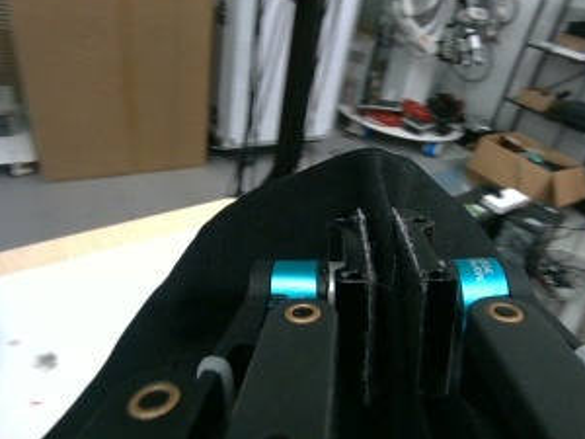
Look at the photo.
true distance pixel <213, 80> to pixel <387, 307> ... 2.19 metres
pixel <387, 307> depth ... 0.09 metres
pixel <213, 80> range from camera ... 2.13 metres
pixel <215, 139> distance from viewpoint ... 2.27 metres
